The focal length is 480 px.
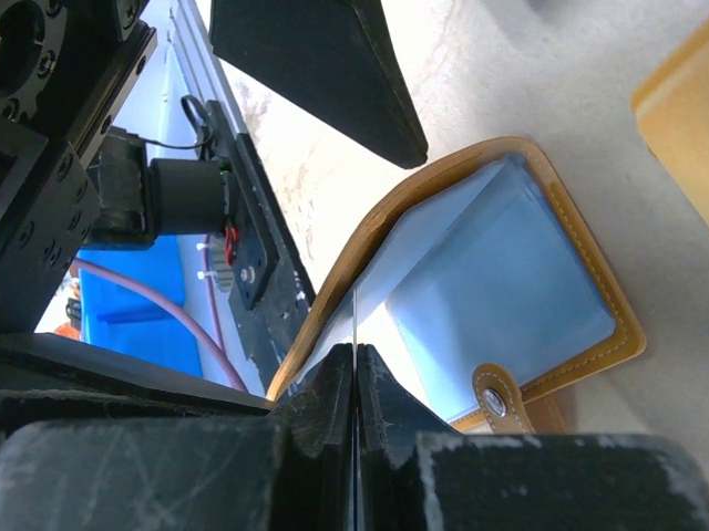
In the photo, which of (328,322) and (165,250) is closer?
(328,322)

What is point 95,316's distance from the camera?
53.1cm

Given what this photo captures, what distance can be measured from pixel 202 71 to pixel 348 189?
1.030 feet

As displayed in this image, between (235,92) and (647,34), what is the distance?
352 mm

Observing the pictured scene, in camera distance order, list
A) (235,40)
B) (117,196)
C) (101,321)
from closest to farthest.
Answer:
(235,40), (117,196), (101,321)

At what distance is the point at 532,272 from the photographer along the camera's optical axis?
0.16 meters

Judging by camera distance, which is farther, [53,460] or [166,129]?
[166,129]

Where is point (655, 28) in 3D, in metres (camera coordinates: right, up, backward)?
(0.080, 0.063, -0.126)

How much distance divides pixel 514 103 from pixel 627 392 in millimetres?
101

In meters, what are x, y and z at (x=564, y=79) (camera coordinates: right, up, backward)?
(0.066, 0.059, -0.150)

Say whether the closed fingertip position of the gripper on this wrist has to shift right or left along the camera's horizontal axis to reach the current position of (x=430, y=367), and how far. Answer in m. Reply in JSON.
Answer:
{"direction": "right", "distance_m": 0.033}

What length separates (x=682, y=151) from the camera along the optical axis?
9.5 cm

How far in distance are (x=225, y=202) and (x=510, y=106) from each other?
0.28 m

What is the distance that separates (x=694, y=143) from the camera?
9.3 centimetres

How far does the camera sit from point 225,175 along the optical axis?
15.39 inches

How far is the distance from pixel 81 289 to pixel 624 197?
1.807ft

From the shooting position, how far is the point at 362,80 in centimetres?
13.4

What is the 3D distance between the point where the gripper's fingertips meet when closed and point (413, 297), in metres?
0.07

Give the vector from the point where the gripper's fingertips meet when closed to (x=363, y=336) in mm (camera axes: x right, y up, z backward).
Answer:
(5, -11, -116)

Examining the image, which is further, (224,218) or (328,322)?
(224,218)

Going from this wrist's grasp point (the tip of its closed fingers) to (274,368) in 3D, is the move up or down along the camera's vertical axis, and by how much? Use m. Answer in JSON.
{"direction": "down", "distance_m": 0.050}

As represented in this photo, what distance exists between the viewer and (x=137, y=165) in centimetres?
35.8

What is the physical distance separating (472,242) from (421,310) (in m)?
0.04

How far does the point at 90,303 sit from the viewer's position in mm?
529

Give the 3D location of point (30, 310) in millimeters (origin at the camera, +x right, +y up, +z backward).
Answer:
(-75, -10, -111)

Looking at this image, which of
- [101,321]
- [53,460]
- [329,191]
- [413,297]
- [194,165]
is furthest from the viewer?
[101,321]

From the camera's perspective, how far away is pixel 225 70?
0.44 m
